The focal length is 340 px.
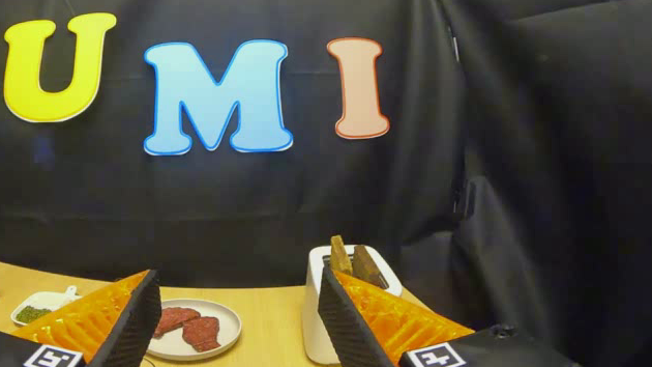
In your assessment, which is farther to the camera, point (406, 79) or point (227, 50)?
point (406, 79)

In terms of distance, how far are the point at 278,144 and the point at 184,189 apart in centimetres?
25.1

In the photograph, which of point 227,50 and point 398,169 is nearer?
point 227,50

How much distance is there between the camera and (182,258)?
0.721 meters

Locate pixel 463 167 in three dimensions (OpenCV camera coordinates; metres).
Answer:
(0.408, -0.039, 0.920)

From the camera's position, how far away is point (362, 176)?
876 millimetres

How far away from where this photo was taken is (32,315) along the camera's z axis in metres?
0.395

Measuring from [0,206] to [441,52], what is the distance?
4.334 ft

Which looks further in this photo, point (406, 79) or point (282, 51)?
point (406, 79)

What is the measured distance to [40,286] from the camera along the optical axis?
51.4 centimetres

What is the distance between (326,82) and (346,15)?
24.6 cm

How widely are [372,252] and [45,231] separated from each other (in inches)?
29.13

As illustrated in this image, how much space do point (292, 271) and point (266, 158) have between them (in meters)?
0.337

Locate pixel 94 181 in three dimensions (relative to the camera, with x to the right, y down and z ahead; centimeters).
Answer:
(-51.6, 1.2, 61.7)

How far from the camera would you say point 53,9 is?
1.598 ft

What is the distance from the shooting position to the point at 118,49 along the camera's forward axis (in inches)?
23.20

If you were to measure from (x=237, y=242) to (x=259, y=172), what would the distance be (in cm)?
19.8

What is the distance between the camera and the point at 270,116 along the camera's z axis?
75.7 cm

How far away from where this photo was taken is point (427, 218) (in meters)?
0.924

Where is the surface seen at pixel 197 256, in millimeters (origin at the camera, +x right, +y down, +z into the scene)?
(-296, 207, 733)

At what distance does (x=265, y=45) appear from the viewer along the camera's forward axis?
2.405 ft
